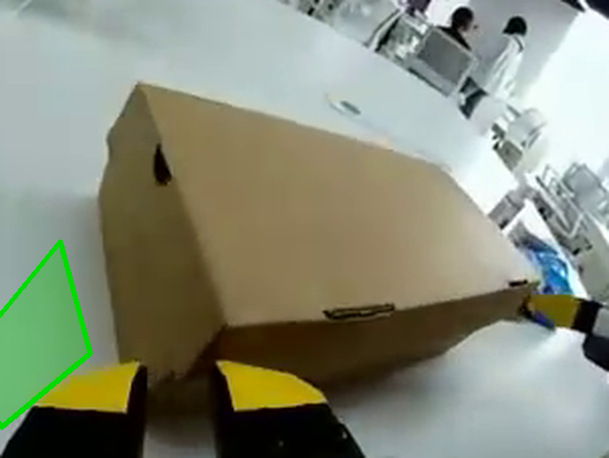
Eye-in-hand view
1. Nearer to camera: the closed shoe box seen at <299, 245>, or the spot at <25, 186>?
The closed shoe box seen at <299, 245>.
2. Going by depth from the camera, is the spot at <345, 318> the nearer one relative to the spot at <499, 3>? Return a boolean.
True
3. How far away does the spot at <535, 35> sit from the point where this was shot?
About 523.2 cm.
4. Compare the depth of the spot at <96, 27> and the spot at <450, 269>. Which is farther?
That would be the spot at <96, 27>.
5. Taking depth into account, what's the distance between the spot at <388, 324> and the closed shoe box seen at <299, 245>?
Looks like 5.6 cm.
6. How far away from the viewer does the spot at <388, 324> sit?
It's about 18.3 cm away.
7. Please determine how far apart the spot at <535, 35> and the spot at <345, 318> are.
It's about 679.1 cm.
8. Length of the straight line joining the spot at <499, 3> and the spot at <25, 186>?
Roughly 744.8 cm in a straight line.
